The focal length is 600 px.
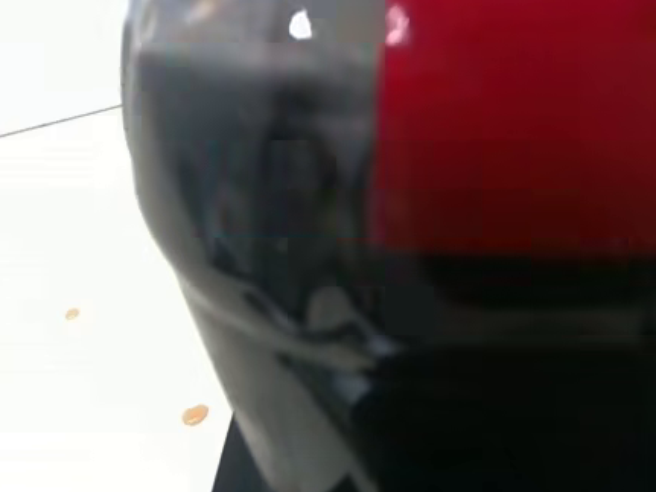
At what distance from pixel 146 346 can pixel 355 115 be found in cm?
10.0

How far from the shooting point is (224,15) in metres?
0.12

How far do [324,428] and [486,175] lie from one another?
0.04 m

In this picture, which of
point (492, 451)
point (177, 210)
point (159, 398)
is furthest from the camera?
point (159, 398)

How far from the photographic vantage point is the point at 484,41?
0.325ft

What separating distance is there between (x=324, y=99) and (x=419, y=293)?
0.04 m

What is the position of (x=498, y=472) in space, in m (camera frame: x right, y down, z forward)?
(0.024, 0.032, 0.084)

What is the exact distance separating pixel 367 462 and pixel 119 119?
21.0cm

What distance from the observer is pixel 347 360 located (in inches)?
3.52

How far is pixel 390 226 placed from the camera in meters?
0.09

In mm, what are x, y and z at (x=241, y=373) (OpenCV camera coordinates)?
(-14, 21, 99)

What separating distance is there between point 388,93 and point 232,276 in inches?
1.57

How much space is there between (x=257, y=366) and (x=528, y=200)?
50 millimetres

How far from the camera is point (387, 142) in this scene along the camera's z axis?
95 millimetres

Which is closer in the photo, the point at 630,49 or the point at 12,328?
the point at 630,49

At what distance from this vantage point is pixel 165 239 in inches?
4.69

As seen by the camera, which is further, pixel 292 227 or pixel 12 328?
pixel 12 328

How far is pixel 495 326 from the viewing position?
0.09 metres

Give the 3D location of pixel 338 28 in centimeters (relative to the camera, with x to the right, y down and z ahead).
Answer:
(0.2, -4.1, 11.2)

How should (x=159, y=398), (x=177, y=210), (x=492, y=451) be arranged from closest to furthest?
(x=492, y=451)
(x=177, y=210)
(x=159, y=398)

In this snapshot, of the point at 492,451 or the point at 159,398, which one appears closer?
the point at 492,451

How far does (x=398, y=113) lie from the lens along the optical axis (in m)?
0.10

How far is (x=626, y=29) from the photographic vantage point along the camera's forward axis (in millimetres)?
109
